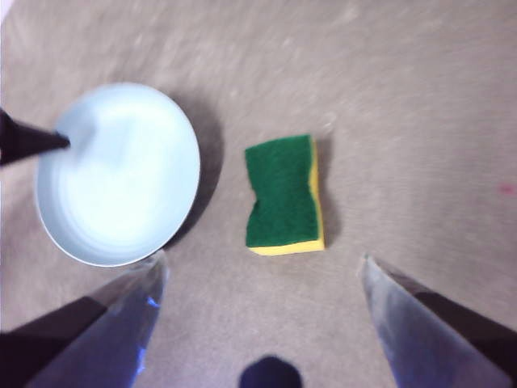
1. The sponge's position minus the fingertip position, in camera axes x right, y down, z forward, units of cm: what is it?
(1.8, -0.1, 17.2)
